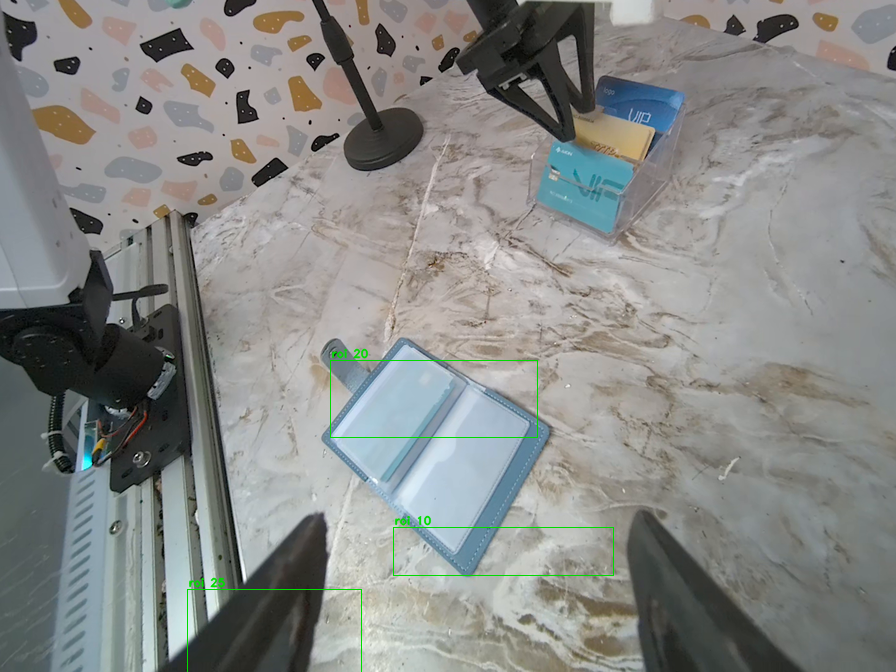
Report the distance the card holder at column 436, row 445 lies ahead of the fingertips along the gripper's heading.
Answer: 163 millimeters
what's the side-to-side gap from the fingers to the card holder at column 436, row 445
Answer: 27 millimeters left
